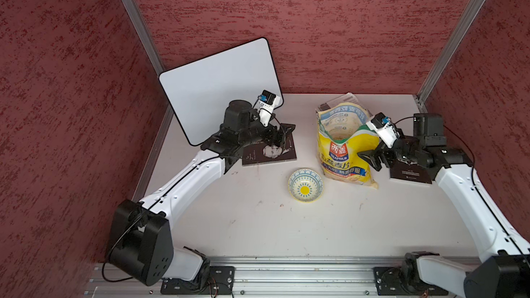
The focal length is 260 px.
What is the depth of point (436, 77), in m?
1.16
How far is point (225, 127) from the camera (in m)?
0.63
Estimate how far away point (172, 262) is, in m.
0.47
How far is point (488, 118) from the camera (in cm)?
87.3
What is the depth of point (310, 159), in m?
1.02
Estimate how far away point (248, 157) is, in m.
1.00
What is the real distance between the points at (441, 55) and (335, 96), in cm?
46.2
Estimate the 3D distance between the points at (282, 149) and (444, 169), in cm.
59.8
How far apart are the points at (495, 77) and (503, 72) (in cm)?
3.7
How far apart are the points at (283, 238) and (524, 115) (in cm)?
79.3
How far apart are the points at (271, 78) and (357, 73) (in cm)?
39.8
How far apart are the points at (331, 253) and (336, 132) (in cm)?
38.9
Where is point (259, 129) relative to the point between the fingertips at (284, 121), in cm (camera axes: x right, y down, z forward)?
-6.7, 1.9, -10.4
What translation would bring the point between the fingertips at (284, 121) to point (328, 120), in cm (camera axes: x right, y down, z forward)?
14.8, -0.5, 6.1
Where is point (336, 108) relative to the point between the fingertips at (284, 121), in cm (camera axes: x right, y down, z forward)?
17.0, -4.3, 4.0
